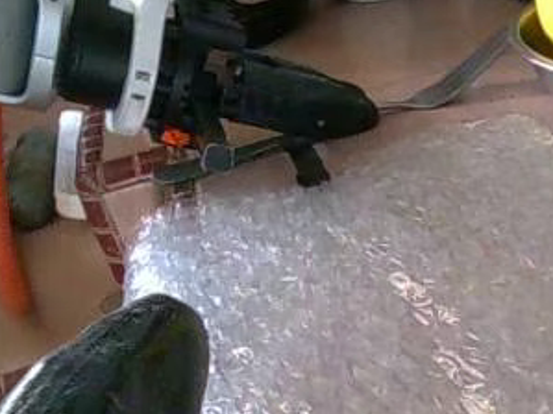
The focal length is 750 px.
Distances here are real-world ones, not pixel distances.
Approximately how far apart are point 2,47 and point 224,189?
0.340ft

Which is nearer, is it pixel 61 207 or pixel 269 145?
pixel 269 145

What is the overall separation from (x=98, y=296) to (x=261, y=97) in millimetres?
217

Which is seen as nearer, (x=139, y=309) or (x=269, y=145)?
(x=139, y=309)

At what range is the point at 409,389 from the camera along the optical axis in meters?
0.189

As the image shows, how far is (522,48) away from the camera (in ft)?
1.151

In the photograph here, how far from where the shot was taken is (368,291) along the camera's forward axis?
0.234 metres

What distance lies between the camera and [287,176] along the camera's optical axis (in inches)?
13.42

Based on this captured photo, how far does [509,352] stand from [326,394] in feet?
0.167

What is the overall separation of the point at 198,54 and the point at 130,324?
261 millimetres

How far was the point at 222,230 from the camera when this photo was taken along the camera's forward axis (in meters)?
0.298

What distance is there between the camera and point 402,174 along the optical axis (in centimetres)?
29.6

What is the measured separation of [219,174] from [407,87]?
12.4 centimetres

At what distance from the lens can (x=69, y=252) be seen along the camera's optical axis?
55.6 cm

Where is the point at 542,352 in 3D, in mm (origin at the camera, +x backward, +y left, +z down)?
(-187, -71, 38)

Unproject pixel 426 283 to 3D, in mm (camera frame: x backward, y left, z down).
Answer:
(-229, -47, 24)

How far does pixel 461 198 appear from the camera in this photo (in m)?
0.269

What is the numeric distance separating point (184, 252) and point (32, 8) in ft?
0.377

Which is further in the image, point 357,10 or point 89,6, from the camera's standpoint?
point 357,10

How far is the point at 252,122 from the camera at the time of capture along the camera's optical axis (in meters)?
0.356

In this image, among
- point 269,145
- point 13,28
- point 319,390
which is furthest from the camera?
point 269,145

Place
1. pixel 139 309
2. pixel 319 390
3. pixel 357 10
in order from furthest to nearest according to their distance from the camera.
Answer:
pixel 357 10 > pixel 319 390 > pixel 139 309

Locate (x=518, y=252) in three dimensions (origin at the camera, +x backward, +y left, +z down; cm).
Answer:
(-23.0, -7.8, 1.4)
